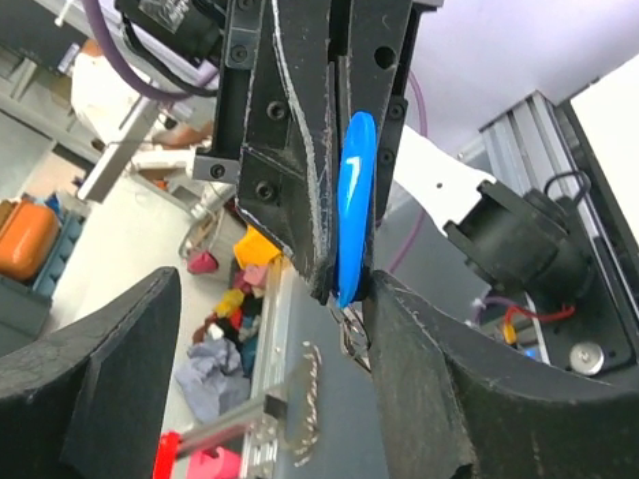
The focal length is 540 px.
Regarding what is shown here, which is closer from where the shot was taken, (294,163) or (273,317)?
(294,163)

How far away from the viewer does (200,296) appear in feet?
9.75

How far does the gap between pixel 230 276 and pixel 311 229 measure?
292.2 centimetres

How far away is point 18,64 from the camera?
9.301ft

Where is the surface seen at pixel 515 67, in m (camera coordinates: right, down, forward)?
(0.249, -0.220, 0.691)

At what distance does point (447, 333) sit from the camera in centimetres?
9.8

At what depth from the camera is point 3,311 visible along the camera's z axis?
216.2cm

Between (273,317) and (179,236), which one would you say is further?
(179,236)

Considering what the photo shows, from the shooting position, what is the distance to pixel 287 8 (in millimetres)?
168

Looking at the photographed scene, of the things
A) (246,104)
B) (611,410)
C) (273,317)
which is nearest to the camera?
(611,410)

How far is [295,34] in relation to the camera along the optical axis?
0.17m

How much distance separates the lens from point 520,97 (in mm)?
725

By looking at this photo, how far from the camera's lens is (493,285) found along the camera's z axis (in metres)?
0.48

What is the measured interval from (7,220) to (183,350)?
1.06 m

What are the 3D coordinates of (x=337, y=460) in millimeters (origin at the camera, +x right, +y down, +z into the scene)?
(22, 271, 674)

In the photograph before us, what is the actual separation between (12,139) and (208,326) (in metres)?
1.61

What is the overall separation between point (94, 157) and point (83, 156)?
80 mm

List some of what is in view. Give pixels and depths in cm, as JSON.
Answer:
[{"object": "tag", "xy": [355, 208], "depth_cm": 12.9}]
